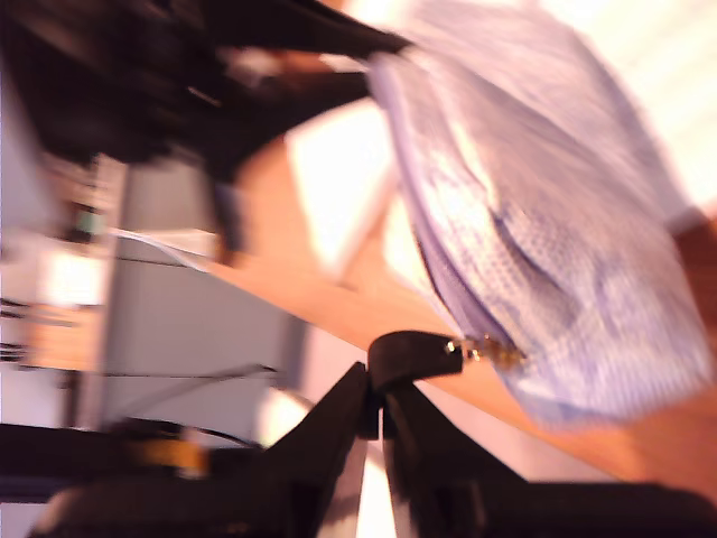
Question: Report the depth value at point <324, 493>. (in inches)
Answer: Around 2.9 inches.

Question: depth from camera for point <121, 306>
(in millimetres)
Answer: 2108 millimetres.

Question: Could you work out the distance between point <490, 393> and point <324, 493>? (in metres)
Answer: Estimated: 0.215 metres.

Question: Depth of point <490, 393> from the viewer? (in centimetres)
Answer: It's 27.4 centimetres away.

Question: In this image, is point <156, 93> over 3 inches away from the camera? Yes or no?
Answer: yes

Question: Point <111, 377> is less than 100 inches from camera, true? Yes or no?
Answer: yes

